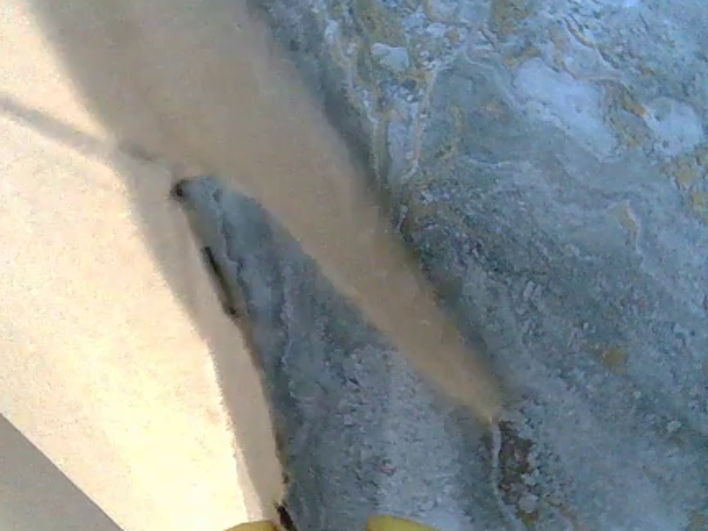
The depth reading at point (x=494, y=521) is 19.4 centimetres.
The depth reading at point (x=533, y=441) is 19.1 centimetres.
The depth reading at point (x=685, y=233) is 17.7 centimetres.
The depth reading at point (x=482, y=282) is 20.3 centimetres.
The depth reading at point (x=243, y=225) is 25.3 centimetres.
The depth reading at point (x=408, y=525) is 8.5 centimetres.
